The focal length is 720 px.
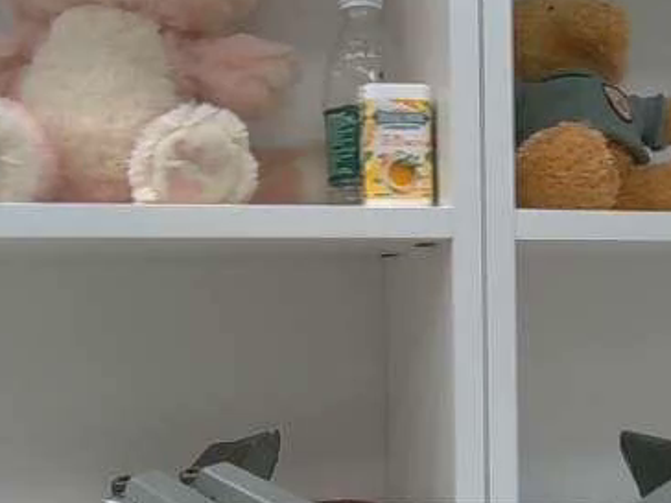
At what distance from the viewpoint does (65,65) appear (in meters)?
0.49

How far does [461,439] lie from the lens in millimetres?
406

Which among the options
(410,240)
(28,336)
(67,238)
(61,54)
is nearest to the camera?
(67,238)

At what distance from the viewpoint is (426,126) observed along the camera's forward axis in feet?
1.46

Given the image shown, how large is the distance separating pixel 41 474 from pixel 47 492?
0.02 m

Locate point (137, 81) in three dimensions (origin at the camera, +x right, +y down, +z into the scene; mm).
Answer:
(-128, -111, 495)

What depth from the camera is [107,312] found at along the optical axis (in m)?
0.62

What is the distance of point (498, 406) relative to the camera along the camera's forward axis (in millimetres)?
408

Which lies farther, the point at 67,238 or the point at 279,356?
the point at 279,356

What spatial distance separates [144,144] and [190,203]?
42 mm

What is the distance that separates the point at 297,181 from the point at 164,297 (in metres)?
0.15

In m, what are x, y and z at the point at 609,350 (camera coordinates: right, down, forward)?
(0.264, 0.096, 0.667)

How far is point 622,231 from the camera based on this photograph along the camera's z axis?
0.42 metres

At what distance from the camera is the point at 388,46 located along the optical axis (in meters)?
0.55

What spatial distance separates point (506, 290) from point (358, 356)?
0.24m

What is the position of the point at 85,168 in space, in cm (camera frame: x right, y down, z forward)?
(-15.5, -5.2, 47.7)

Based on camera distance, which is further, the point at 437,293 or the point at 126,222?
the point at 437,293

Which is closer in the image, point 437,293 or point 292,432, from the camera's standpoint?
point 437,293

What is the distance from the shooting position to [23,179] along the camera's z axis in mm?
417

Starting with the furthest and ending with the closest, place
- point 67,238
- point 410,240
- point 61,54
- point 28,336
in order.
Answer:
point 28,336, point 61,54, point 410,240, point 67,238

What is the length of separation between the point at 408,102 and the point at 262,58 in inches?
5.24

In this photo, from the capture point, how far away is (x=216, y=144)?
420mm

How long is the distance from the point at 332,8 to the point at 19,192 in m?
0.34
